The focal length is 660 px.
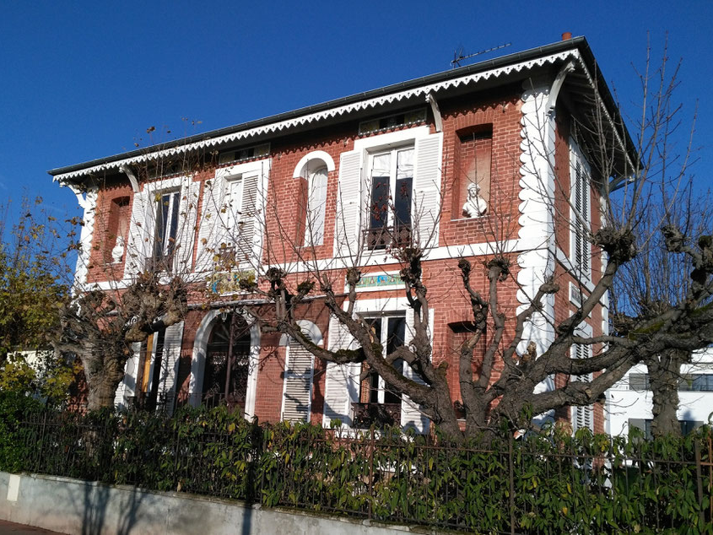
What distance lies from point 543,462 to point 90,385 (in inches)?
339

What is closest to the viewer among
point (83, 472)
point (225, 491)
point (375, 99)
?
point (225, 491)

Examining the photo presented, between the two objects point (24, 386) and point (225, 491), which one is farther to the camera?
point (24, 386)

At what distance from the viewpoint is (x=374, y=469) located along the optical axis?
811cm

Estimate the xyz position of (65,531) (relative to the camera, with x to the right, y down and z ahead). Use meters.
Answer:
(-4.62, 4.19, 10.39)

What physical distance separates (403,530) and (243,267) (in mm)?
7562

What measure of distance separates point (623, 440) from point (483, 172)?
21.7 ft

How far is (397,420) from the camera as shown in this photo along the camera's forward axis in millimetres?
11464

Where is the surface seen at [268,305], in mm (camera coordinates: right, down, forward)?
(-1800, 770, 13445)

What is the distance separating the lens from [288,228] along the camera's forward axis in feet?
44.9

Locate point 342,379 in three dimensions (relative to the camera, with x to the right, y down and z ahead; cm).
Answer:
(-25, 208, 1219)

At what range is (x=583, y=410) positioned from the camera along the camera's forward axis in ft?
40.8

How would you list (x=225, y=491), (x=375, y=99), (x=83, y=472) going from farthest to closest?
(x=375, y=99), (x=83, y=472), (x=225, y=491)

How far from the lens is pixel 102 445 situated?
10.5 m

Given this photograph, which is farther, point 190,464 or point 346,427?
point 346,427

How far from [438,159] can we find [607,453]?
22.5ft

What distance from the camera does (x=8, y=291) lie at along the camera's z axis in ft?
45.5

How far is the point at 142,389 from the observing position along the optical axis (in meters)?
15.1

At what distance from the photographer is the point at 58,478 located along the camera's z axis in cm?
1074

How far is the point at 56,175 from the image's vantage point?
16949mm

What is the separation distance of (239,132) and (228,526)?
856cm

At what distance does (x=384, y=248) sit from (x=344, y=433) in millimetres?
3539

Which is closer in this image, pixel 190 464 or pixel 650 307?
pixel 190 464
